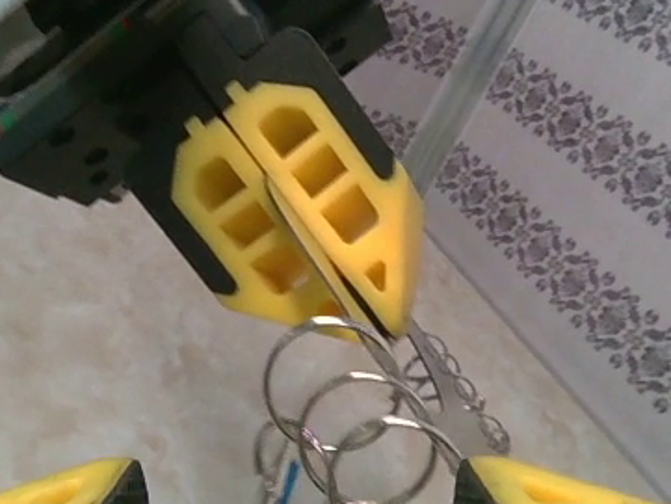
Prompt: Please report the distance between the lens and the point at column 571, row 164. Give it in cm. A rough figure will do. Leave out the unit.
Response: 81

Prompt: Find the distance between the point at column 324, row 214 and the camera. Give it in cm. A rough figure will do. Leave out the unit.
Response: 16

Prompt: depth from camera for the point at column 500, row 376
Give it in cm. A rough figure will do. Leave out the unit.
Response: 70

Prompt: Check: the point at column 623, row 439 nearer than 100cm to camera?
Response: Yep.

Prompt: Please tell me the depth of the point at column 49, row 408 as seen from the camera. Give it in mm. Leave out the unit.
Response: 423

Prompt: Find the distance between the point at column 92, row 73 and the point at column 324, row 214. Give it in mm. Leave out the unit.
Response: 63

